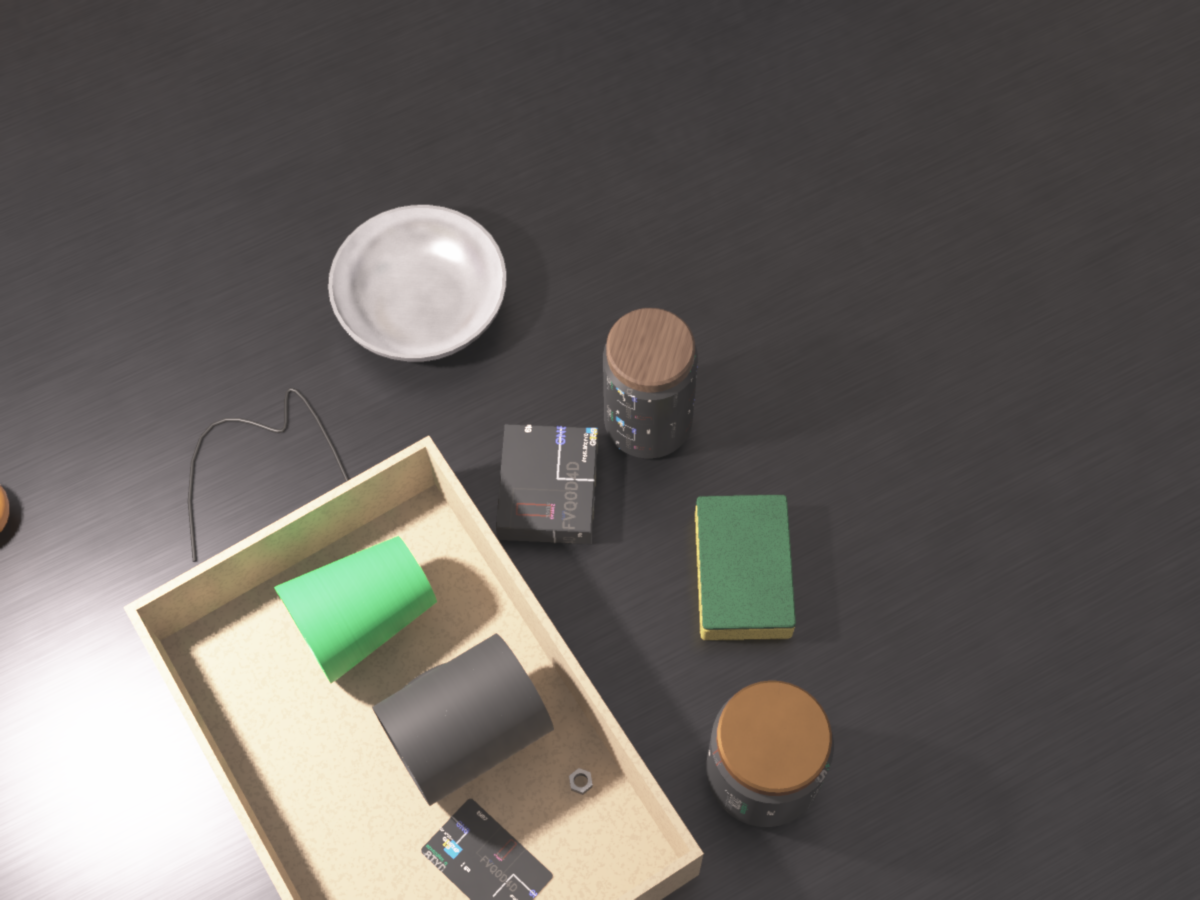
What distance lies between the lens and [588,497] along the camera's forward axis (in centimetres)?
131.4

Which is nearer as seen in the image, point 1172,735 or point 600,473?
point 1172,735

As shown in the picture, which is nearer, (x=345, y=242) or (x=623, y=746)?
(x=623, y=746)

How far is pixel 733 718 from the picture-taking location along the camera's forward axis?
1.160 meters

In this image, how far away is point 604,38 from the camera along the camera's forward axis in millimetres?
1539

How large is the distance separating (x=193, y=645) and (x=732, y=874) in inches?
17.65

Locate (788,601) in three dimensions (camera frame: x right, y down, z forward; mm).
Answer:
(144, 116, 1271)

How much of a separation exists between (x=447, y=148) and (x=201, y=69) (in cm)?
24.7

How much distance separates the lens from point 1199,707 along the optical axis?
4.144 ft

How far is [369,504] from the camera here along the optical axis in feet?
4.289

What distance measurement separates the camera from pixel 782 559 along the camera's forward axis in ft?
4.217

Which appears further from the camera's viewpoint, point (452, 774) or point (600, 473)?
point (600, 473)

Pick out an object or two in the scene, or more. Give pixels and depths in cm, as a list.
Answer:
- mug (463, 718): 116.9 cm
- box (547, 484): 131.9 cm

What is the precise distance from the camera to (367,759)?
1250 mm

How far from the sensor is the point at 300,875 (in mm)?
1214

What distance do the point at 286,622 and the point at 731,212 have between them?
52.2 cm

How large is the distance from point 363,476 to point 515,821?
0.284 metres

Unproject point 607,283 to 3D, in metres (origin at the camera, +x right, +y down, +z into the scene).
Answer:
(0.006, -0.143, 1.428)
